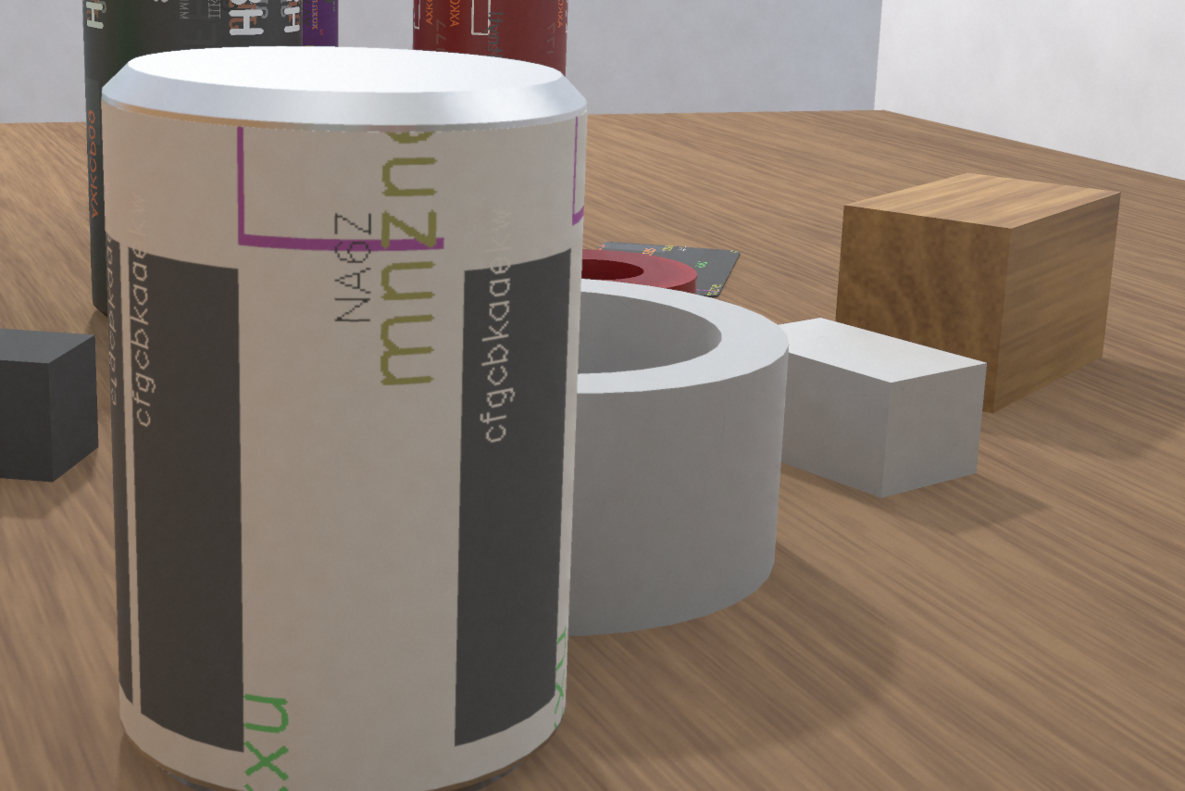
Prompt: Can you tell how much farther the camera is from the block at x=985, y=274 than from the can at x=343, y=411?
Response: Seen from the camera, the block at x=985, y=274 lies further off than the can at x=343, y=411 by about 9.9 inches.

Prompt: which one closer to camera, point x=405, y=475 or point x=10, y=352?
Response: Between point x=405, y=475 and point x=10, y=352, the one closer to the camera is point x=405, y=475.

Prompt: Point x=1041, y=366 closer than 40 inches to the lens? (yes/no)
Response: yes

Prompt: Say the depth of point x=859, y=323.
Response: Point x=859, y=323 appears at a camera distance of 21.4 inches.

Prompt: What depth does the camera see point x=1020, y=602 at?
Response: Point x=1020, y=602 appears at a camera distance of 15.2 inches.

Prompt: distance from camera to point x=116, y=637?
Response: From the lens, point x=116, y=637 is about 13.8 inches away.

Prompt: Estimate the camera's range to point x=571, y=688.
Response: In this image, the depth of point x=571, y=688 is roughly 13.3 inches.

